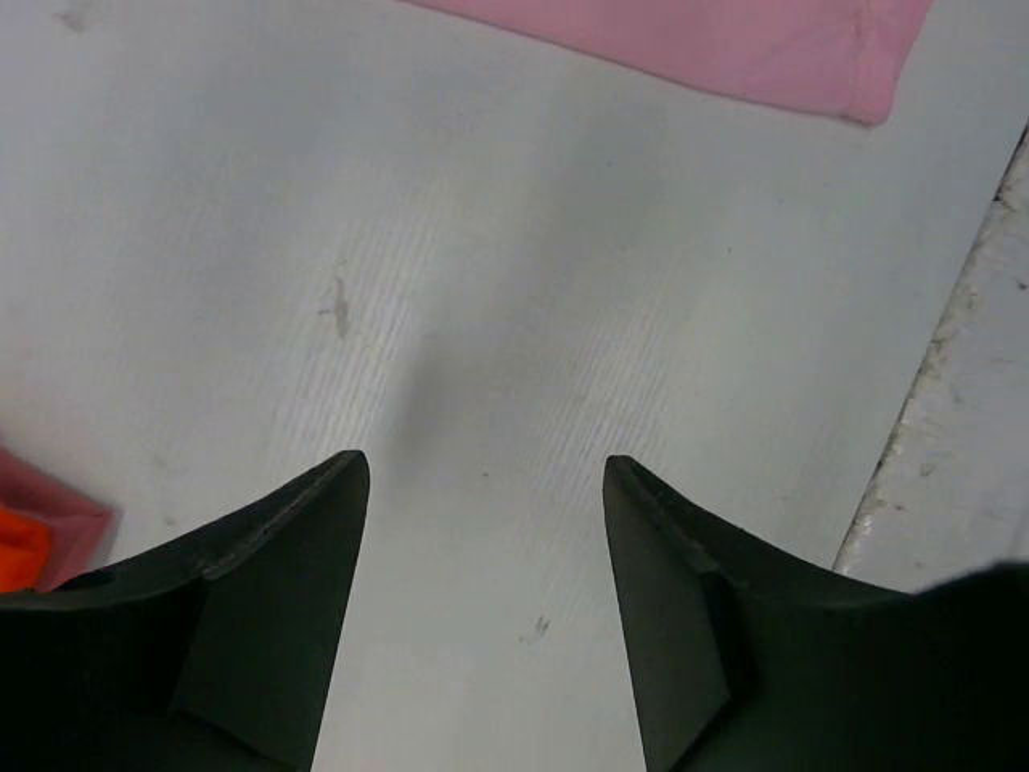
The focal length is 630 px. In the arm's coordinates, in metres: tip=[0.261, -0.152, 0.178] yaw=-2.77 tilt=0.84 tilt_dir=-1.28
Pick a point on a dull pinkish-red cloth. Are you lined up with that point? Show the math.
Dull pinkish-red cloth: pixel (76, 521)
Going straight down, the gripper lands at: (470, 416)
Offset right in the picture ≈ -0.175 m
Offset up in the picture ≈ -0.044 m
Picture right, in the arm's axes = (cos(yaw), sin(yaw)) = (cos(-2.77), sin(-2.77)) = (-0.932, -0.363)
Picture up, in the arm's axes = (-sin(yaw), cos(yaw)) = (0.363, -0.932)
Move = offset right × picture right + offset up × picture up = -0.175 × (-0.932, -0.363) + (-0.044) × (0.363, -0.932) = (0.147, 0.105) m
New position = tip + move = (0.261, -0.152) + (0.147, 0.105) = (0.408, -0.047) m
Length of the move = √(0.147² + 0.105²) = 0.181 m
Lined up (within 0.02 m)? 0.181 ≥ 0.02, so no
